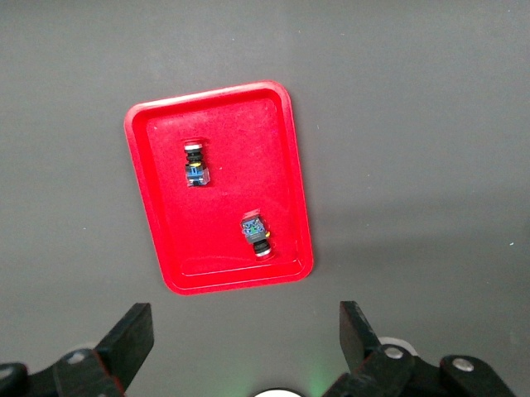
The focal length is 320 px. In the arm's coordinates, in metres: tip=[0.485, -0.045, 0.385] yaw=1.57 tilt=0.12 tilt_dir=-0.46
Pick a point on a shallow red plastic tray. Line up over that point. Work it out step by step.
Shallow red plastic tray: pixel (242, 124)
Going straight down, the gripper lands at: (274, 193)
Error right in the picture ≈ -0.050 m
Error up in the picture ≈ 0.115 m
Picture right, in the arm's axes = (cos(yaw), sin(yaw)) = (cos(1.57), sin(1.57)) = (0.001, 1.000)
Picture up, in the arm's axes = (-sin(yaw), cos(yaw)) = (-1.000, 0.001)
Move = error right × picture right + error up × picture up = -0.050 × (0.001, 1.000) + 0.115 × (-1.000, 0.001) = (-0.115, -0.050) m
Target = tip + move = (0.485, -0.045) + (-0.115, -0.050) = (0.370, -0.095) m
Distance to move = √((-0.115)² + (-0.050)²) = 0.125 m
Lined up already (within 0.02 m)? 0.125 ≥ 0.02, so no
